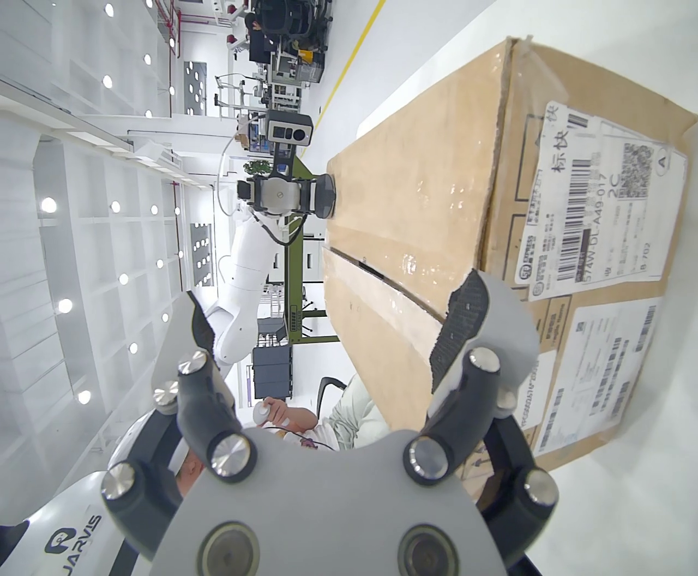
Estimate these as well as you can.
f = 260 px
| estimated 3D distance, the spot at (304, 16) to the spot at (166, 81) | 454cm |
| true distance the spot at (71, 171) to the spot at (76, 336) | 261cm |
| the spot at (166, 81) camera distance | 527cm |
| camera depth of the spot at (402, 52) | 142cm |
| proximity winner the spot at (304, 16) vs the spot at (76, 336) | the spot at (304, 16) |
